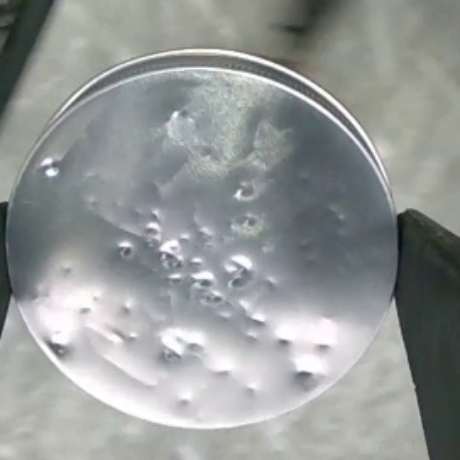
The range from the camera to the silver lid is 5.3in.
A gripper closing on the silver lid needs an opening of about 3.2in.
